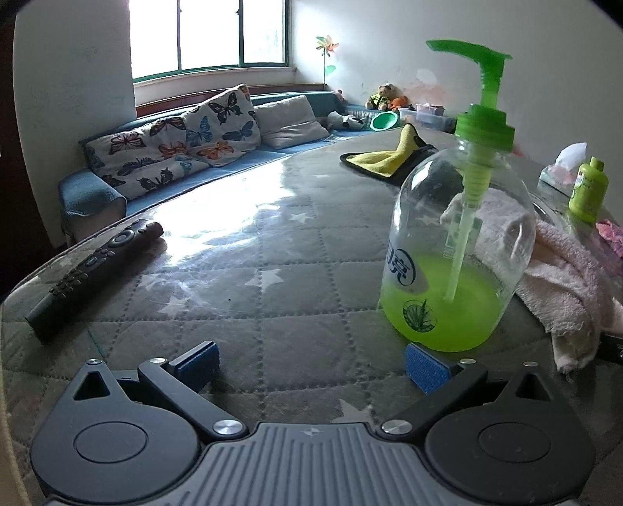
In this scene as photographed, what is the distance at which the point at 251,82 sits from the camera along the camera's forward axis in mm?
2394

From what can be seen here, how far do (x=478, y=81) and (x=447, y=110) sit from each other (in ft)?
1.398

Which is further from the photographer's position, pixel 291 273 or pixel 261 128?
pixel 261 128

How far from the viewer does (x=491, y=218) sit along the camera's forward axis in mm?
103

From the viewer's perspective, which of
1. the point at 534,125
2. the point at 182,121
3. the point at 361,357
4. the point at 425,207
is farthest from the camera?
the point at 534,125

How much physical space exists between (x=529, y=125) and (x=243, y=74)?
262.2 centimetres

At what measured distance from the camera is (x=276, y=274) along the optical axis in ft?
0.655

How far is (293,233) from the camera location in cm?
24.5

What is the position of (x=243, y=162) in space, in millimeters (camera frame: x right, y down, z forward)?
(-388, -608, 1476)

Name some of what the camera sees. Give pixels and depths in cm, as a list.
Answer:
- tabletop (249,273): 20.0 cm
- pump bottle (460,249): 11.1 cm

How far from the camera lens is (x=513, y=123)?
175.4cm

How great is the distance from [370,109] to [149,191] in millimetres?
2108

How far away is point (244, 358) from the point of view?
144 millimetres

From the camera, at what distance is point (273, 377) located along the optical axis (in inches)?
5.30

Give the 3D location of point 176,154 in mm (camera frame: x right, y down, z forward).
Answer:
(-731, -629, 1324)

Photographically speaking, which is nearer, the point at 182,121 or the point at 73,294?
the point at 73,294

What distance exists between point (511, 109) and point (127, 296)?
2.683m

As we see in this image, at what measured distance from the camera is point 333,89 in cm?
262.5
